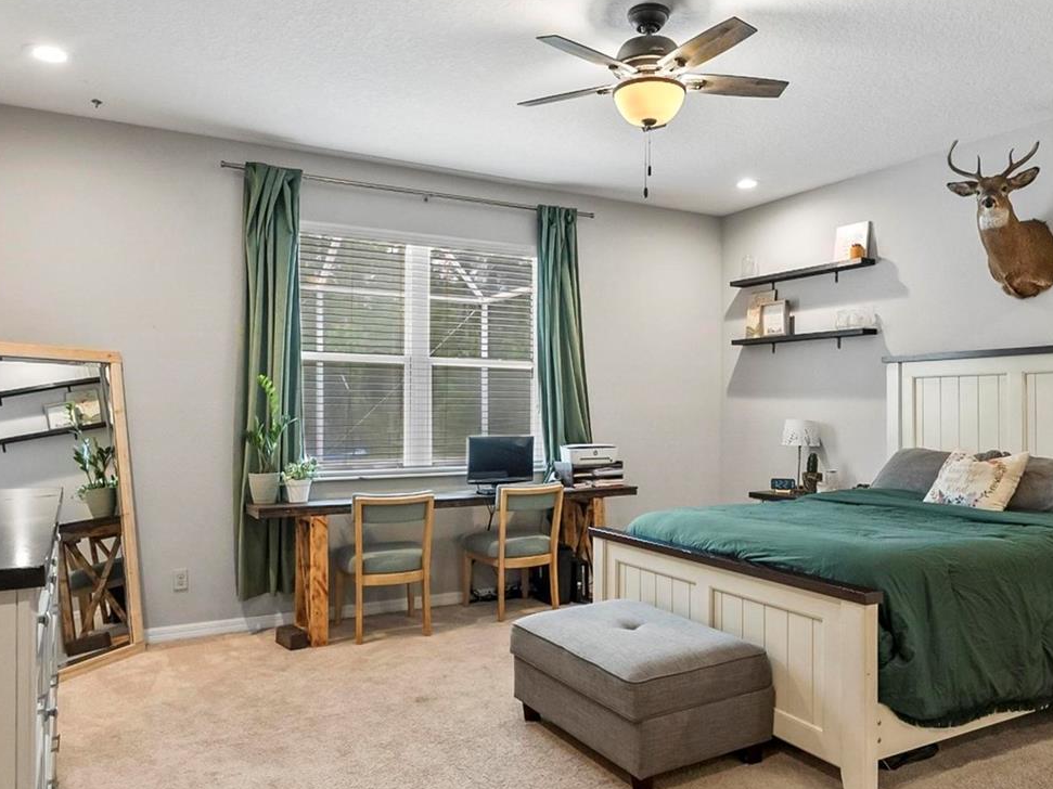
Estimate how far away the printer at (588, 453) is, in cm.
530.0
